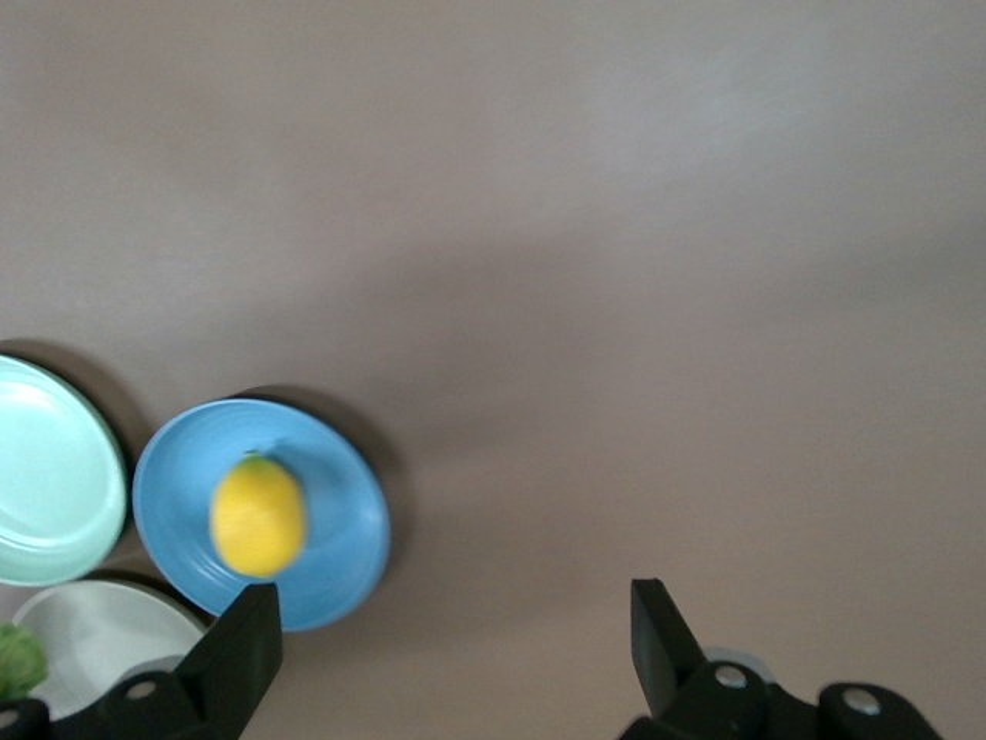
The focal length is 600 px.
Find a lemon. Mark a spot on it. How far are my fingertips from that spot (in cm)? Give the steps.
Where the fingertips would meet: at (457, 589), depth ~ 16.4 cm
Lemon: at (258, 524), depth ~ 41.3 cm
Forward = object depth - fingertip depth = 41.3 - 16.4 = 24.9 cm
Right of the fingertips ~ -15.5 cm
Down from the fingertips ~ 4.6 cm
Straight-line distance = sqrt(forward**2 + right**2 + down**2) = sqrt(24.9**2 + (-15.5)**2 + 4.6**2) = 29.7 cm
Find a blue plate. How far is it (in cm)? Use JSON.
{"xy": [196, 447], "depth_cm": 44.8}
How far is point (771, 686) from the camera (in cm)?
10.3
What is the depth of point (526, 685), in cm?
49.2
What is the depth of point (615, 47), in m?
0.361
